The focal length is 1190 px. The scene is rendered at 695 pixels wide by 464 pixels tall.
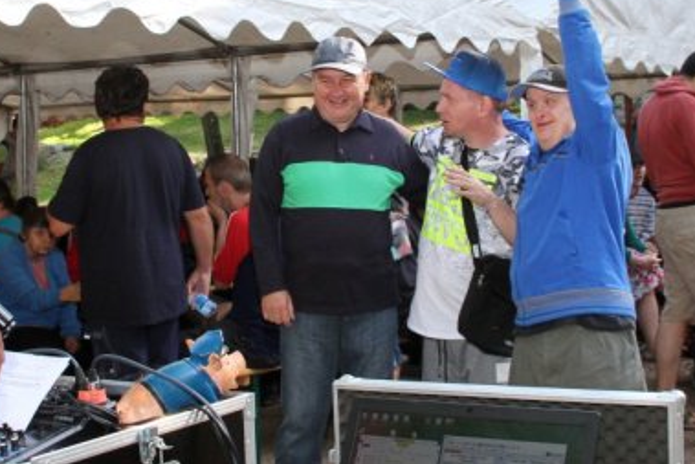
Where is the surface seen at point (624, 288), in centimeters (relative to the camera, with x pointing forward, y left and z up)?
(350, -80, -16)

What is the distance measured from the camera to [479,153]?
4.03 m

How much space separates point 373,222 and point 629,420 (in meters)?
2.28

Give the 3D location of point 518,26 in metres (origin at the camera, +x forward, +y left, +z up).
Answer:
(6.16, -0.87, 1.05)

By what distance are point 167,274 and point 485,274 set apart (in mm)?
1561

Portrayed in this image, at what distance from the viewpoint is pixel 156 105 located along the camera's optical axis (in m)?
10.5

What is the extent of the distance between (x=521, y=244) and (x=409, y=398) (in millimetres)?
1532

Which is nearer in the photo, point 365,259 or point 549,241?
point 549,241

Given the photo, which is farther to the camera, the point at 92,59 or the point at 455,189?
the point at 92,59

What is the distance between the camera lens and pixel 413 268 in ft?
15.3

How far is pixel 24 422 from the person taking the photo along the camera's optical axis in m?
2.16

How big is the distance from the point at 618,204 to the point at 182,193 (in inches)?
85.7

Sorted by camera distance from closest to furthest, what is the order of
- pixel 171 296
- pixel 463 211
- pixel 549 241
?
1. pixel 549 241
2. pixel 463 211
3. pixel 171 296

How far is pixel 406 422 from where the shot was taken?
6.66 feet

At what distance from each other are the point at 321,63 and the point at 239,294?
72.1 inches

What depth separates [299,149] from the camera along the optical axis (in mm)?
4228

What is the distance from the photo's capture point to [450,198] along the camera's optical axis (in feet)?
13.6

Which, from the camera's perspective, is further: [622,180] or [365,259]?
[365,259]

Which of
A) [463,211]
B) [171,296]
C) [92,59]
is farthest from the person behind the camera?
[92,59]

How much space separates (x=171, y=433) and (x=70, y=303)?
3.96 m

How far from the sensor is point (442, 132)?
13.7ft

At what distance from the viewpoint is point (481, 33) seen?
591cm

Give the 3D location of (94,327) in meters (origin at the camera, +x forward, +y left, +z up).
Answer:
(4.96, 1.06, -0.40)
